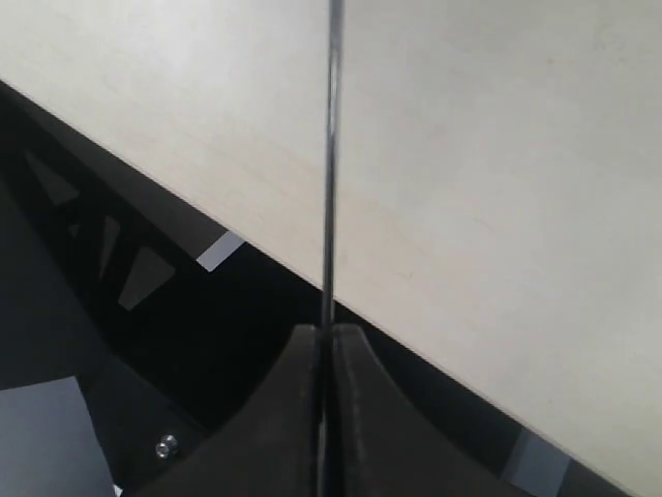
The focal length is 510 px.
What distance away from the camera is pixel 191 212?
298 mm

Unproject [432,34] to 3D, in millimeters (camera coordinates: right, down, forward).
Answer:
(36, -68, 180)

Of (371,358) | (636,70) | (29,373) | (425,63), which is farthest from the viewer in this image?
(29,373)

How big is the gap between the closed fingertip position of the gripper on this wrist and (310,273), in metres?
0.088

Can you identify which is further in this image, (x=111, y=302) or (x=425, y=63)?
(x=111, y=302)

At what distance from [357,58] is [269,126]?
0.144 ft

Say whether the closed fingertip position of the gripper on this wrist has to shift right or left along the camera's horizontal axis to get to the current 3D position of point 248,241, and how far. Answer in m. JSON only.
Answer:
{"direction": "left", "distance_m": 0.034}

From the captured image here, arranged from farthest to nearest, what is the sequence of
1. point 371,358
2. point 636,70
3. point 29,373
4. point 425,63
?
point 29,373
point 425,63
point 636,70
point 371,358

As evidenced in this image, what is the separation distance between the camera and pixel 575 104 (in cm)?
16.7

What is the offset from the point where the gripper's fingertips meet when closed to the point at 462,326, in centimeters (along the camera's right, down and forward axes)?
(4.9, 0.5, 6.7)

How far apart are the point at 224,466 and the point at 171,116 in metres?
0.184

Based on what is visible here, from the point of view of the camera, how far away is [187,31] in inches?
8.42

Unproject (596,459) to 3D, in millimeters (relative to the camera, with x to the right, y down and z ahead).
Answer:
(91, 79, 176)

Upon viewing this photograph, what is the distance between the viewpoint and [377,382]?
0.089 meters

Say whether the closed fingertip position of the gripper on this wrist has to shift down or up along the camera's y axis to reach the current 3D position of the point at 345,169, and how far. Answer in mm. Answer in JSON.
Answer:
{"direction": "up", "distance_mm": 54}

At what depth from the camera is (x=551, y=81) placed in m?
0.169

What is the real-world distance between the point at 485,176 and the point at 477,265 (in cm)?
3.2

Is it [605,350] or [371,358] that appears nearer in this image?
[371,358]

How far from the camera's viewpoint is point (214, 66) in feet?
0.694

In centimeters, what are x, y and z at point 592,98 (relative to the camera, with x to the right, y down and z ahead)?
(8.4, -4.1, 16.5)

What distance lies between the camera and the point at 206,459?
66 mm

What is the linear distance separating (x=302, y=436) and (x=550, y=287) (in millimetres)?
130

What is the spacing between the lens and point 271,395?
8.5 centimetres

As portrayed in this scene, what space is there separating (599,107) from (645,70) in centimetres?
1.6

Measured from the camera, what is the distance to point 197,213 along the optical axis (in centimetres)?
26.8

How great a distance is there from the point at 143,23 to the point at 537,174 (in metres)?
0.172

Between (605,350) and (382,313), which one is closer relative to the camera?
(605,350)
